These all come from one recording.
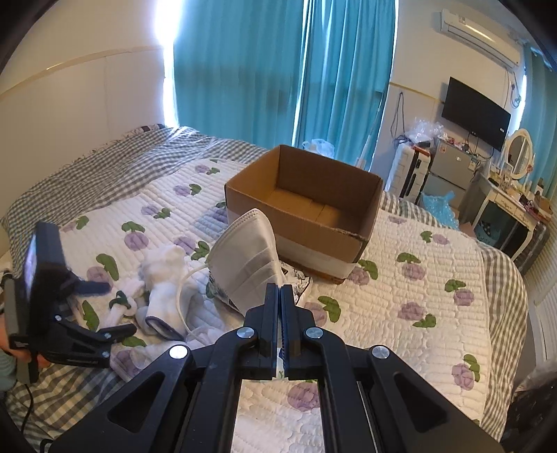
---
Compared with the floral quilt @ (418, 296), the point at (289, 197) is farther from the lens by 6.5 in.
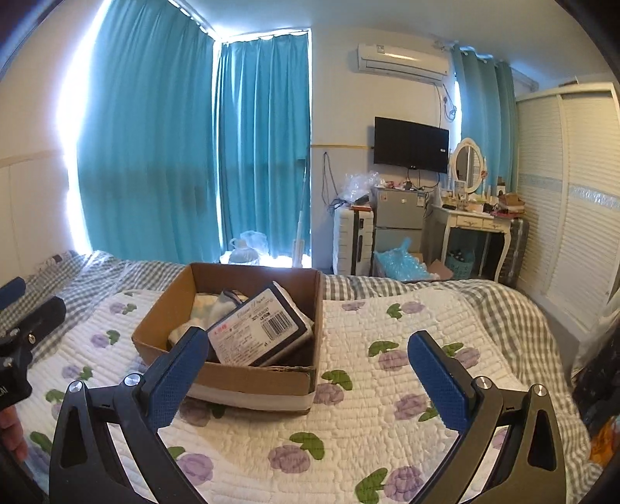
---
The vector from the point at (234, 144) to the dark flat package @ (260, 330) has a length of 87.1 in.
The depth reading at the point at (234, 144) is 79.2 in.
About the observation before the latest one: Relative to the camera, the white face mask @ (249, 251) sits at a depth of 5.6 in.
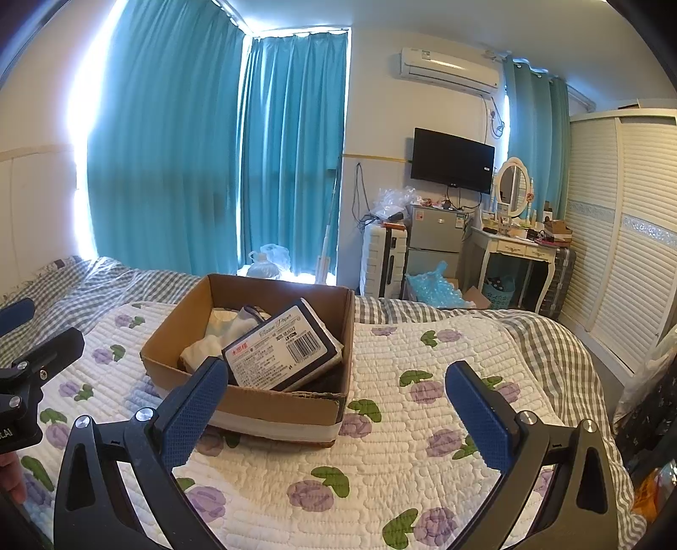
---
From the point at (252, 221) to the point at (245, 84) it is 51.6 in.
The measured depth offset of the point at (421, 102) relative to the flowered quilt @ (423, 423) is 55.3 in.
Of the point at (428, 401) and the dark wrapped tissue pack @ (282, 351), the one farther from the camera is the point at (428, 401).
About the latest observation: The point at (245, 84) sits 67.2 in from the camera.
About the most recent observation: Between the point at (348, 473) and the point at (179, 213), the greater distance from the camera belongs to the point at (179, 213).
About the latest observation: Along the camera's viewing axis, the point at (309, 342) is 10.2 in out.
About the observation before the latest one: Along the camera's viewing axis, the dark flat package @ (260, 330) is 10.2 in out.
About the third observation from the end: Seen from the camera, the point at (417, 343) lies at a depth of 8.9 in.
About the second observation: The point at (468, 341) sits 11.8 in from the camera.
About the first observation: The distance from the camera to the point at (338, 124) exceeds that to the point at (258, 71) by 25.6 in.
